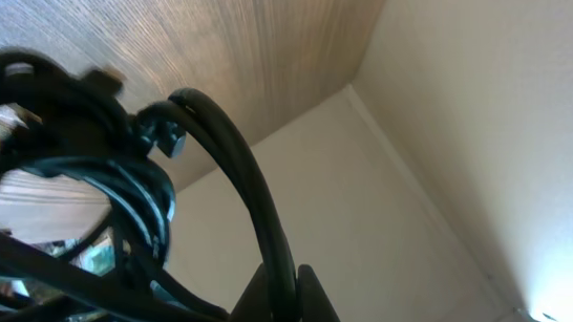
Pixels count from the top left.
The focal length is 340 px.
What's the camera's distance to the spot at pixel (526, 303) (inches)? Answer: It's roughly 30.4 inches from the lens.
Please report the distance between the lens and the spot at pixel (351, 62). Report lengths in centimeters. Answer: Depth: 77.9 centimeters.
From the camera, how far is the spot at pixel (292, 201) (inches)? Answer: The camera is 35.7 inches from the spot at pixel (292, 201).
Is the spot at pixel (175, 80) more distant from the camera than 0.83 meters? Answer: No.
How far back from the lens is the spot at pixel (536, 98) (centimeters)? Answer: Depth: 41.4 centimeters.
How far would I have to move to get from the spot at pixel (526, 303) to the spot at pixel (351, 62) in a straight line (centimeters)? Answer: It comes to 68.5 centimeters.
